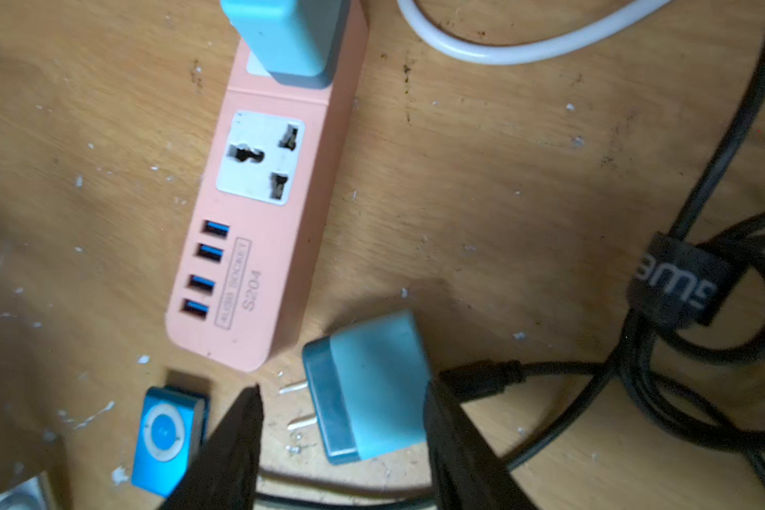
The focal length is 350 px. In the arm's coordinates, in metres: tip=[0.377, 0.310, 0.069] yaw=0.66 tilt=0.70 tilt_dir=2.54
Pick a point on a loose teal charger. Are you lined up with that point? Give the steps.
Loose teal charger: pixel (369, 382)
Going straight down, the gripper lands at: (357, 375)
Gap right in the image ≈ 0.005 m
Gap up in the image ≈ -0.002 m
Image right, in the arm's axes = (cos(yaw), sin(yaw)) = (cos(0.66), sin(0.66)) = (0.790, 0.613)
Image up, in the arm's axes = (-sin(yaw), cos(yaw)) = (-0.613, 0.790)
Move = gap right * image right + gap up * image up = 0.005 * (0.790, 0.613) + (-0.002) * (-0.613, 0.790) = (0.005, 0.001) m
New position = tip + move = (0.377, 0.310) + (0.005, 0.001) = (0.382, 0.311) m
Distance to move = sqrt(0.005^2 + 0.001^2) = 0.005 m
Lined up (within 0.02 m)? 0.005 < 0.02, so yes
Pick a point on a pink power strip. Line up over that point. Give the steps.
Pink power strip: pixel (276, 242)
Going straight down, the gripper lands at: (357, 375)
Gap right in the image ≈ -0.031 m
Gap up in the image ≈ 0.045 m
Image right, in the arm's axes = (cos(yaw), sin(yaw)) = (cos(0.66), sin(0.66)) = (0.790, 0.613)
Image up, in the arm's axes = (-sin(yaw), cos(yaw)) = (-0.613, 0.790)
Move = gap right * image right + gap up * image up = -0.031 * (0.790, 0.613) + 0.045 * (-0.613, 0.790) = (-0.052, 0.017) m
New position = tip + move = (0.377, 0.310) + (-0.052, 0.017) = (0.325, 0.327) m
Distance to move = sqrt((-0.052)^2 + 0.017^2) = 0.055 m
Lined up to begin with (within 0.02 m)? 0.055 >= 0.02, so no
